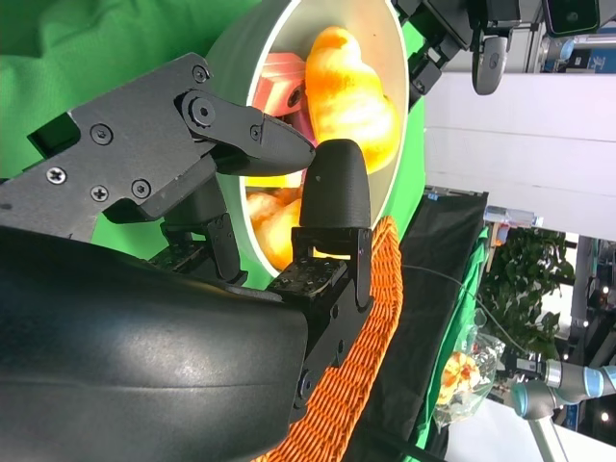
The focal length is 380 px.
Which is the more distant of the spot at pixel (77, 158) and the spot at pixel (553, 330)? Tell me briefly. The spot at pixel (553, 330), by depth.
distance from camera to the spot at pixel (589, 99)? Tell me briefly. About 1.97 metres from the camera.
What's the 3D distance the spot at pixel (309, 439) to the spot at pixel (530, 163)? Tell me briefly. Close to 2.49 metres.
